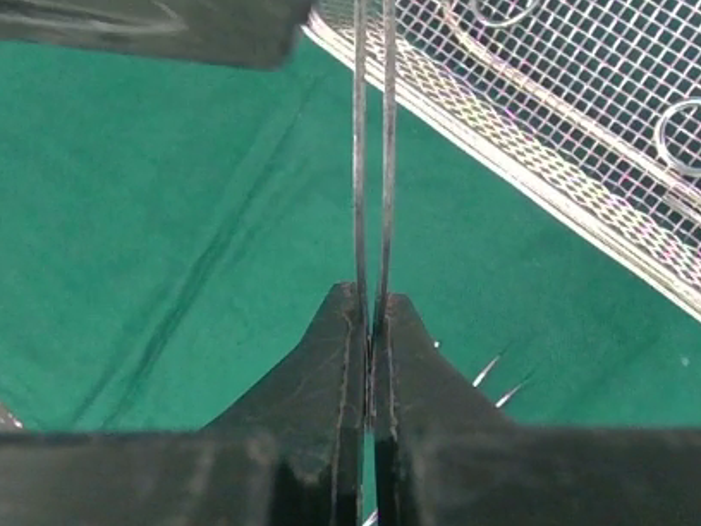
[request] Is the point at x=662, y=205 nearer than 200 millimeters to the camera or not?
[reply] no
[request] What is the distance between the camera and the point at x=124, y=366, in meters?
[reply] 0.391 meters
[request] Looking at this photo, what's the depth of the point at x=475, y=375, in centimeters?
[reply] 30.5 centimeters
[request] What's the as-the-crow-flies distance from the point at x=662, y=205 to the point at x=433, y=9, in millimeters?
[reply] 115 millimeters
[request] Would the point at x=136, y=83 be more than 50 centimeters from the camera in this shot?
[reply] no
